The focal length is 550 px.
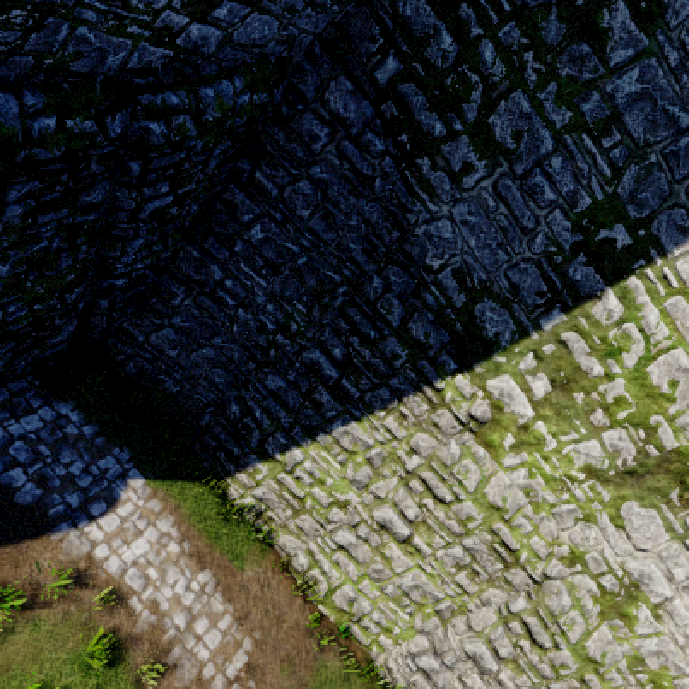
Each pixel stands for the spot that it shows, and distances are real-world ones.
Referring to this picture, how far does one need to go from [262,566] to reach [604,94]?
10.6 meters

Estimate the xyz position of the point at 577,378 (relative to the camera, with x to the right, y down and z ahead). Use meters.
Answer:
(4.28, 0.65, 9.76)

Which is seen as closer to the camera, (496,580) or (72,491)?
(72,491)

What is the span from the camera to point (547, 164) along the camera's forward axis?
891cm

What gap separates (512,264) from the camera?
9556 mm

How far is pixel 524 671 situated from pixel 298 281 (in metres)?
9.87

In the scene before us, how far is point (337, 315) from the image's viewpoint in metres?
10.6

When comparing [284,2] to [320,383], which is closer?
[284,2]

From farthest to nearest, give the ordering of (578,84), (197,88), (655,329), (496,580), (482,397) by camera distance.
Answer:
(496,580) > (482,397) > (655,329) > (578,84) > (197,88)

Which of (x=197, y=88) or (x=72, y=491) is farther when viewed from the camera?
(x=72, y=491)

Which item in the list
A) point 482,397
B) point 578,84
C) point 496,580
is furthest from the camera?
point 496,580

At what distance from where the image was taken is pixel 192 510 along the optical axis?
10.8 meters

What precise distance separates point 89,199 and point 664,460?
10.3m

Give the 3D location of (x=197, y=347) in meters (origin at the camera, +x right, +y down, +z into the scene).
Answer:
(-2.87, 0.12, 11.04)

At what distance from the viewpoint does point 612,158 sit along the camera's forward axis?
338 inches

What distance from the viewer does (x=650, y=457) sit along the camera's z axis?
9.74 m

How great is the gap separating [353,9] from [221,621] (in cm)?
1066

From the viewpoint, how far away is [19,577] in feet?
26.0

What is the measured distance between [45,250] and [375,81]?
18.8ft

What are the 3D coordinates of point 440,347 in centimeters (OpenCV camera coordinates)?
(185, 10, 1035)

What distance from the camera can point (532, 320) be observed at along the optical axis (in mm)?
9720

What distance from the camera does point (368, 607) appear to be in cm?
1175

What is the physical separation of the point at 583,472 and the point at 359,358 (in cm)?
492
